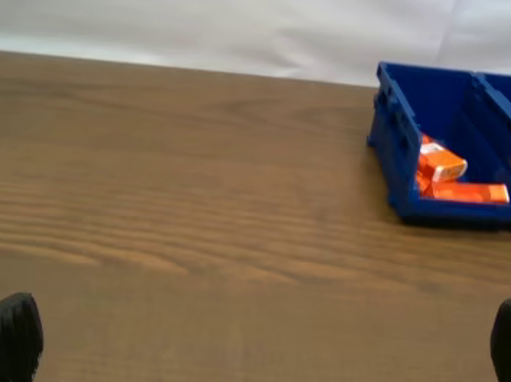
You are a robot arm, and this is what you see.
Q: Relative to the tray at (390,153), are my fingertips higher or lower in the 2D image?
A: lower
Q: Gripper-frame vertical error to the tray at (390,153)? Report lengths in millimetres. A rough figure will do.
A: 110 mm down
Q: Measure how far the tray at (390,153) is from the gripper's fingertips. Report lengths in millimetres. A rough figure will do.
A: 339 mm
